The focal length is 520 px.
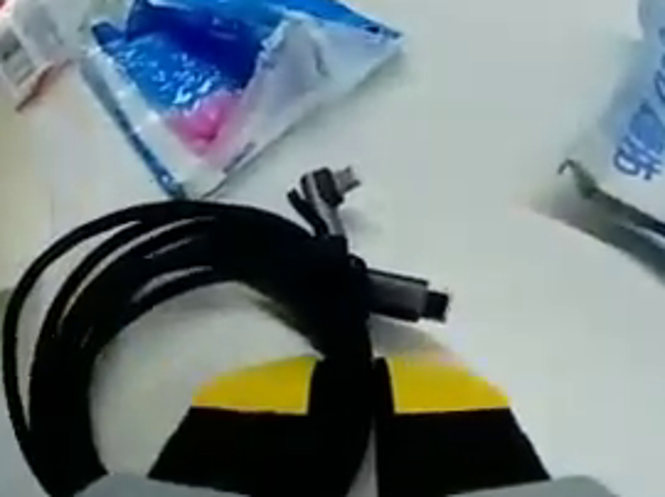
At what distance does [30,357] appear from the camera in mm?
150

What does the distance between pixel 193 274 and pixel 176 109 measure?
7.3cm

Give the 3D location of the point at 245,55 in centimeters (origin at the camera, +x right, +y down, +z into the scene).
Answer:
(-3.1, -6.7, 17.2)

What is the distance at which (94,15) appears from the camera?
0.729 feet

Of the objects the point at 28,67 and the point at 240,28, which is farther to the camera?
the point at 28,67

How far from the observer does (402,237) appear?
0.153m

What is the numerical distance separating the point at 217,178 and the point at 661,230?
0.454 ft

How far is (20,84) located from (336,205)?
173 mm

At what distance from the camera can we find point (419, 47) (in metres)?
0.195

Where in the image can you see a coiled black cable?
(178, 301)

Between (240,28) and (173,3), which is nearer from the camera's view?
(240,28)

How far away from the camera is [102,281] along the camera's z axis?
0.147 metres

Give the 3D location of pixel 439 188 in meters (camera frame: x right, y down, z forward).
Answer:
(0.033, -0.018, 0.159)

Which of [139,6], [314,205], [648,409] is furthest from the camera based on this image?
[139,6]

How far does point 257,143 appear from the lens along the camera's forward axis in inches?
6.71

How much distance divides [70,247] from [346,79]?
0.111 m

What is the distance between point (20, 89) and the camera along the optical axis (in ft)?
0.686

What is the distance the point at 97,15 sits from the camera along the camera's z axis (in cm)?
22.3
